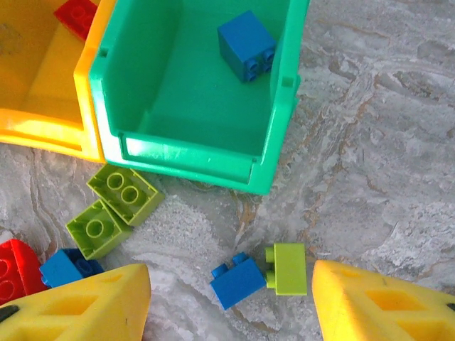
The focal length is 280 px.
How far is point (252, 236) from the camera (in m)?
0.21
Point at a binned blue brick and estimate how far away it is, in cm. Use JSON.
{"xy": [247, 45], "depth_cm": 21.6}
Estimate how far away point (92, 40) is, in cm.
17.2
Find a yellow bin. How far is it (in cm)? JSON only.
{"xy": [41, 116], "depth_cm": 19.9}
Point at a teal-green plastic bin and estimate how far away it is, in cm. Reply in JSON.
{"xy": [178, 115], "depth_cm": 23.8}
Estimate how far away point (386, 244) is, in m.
0.20
